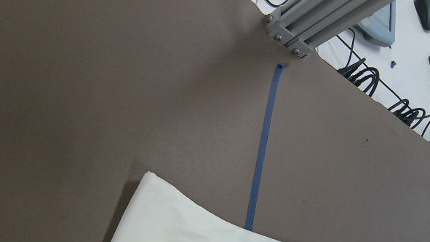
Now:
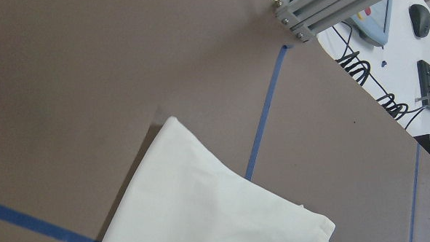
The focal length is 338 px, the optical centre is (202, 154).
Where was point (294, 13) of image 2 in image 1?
[287, 28]
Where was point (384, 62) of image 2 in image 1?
[393, 62]
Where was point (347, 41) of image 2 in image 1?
[351, 46]
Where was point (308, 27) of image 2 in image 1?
[305, 41]
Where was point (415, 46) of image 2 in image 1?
[425, 40]
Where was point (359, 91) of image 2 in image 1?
[368, 102]
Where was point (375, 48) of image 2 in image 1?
[382, 48]
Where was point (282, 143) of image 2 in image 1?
[286, 180]
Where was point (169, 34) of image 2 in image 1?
[139, 72]
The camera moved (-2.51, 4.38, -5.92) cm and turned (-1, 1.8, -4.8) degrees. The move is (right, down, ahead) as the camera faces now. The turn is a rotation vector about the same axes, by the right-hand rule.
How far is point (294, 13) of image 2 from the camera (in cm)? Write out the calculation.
Same point in image 1: (287, 28)
Lens distortion: small
With the camera's turn undone = (287, 28) rotated by (1, -1.8, 4.8) degrees = (287, 29)
Shift in y = 29 - 13 = 16 px
Pixels from centre = 29 - 154 = -125 px
Depth = (focal length · move down - pixels from centre · move ahead) / shift = (338 · 4.38 - (-125) · (-5.92)) / 16 = (1480.44 - 740) / 16 = 740.44 / 16 = 46.3 cm
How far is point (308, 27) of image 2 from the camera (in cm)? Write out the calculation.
Same point in image 1: (305, 41)
Lens distortion: small
With the camera's turn undone = (305, 41) rotated by (1, -1.8, 4.8) degrees = (303, 44)
Shift in y = 44 - 27 = 17 px
Pixels from centre = 44 - 154 = -110 px
Depth = (focal length · move down - pixels from centre · move ahead) / shift = (338 · 4.38 - (-110) · (-5.92)) / 17 = (1480.44 - 651.2) / 17 = 829.24 / 17 = 48.8 cm
